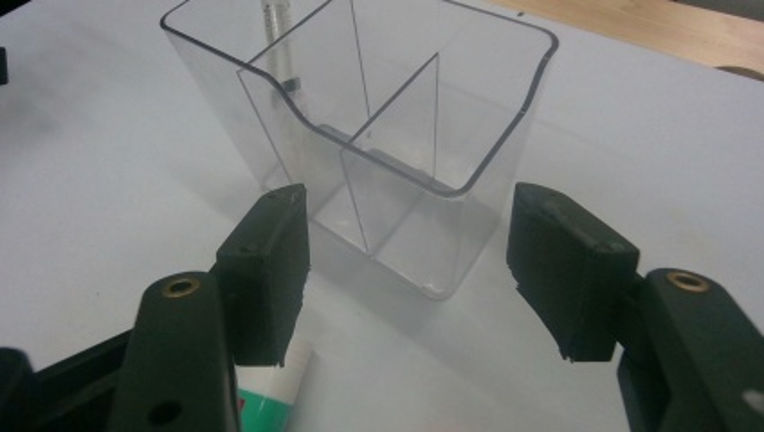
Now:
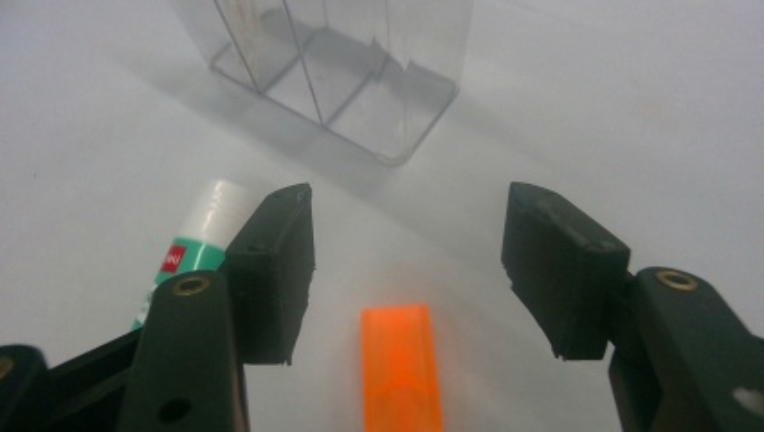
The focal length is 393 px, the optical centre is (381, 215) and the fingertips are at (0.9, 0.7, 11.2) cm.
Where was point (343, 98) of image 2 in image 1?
[389, 226]
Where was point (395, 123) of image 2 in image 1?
[441, 254]
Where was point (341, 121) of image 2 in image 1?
[387, 250]
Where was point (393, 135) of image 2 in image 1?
[439, 268]
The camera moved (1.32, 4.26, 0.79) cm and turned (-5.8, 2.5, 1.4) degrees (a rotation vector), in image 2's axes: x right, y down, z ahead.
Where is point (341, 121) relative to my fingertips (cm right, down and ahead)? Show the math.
In image 1: (387, 250)
Lens distortion: small
Without the rotation = (387, 250) rotated by (5.8, -2.5, -1.4) degrees = (370, 210)
Shift in y = 210 - 121 = 89 px
Pixels from centre = 210 - 215 = -5 px
Depth = (focal length * move down - pixels from centre * move ahead) / shift = (393 * 4.26 - (-5) * 0.79) / 89 = (1674.18 - (-3.95)) / 89 = 1678.13 / 89 = 18.9 cm
Right of the camera = (x - centre x) * depth / focal length = (341 - 381) * 18.9 / 393 = -1.9 cm
Down from the camera = (y - centre y) * depth / focal length = (121 - 215) * 18.9 / 393 = -4.5 cm
Offset = (right, down, depth) - fingertips = (-1.9, -4.5, 18.9) - (0.9, 0.7, 11.2) = (-2.8, -5.2, 7.7) cm
Between the fingers? no
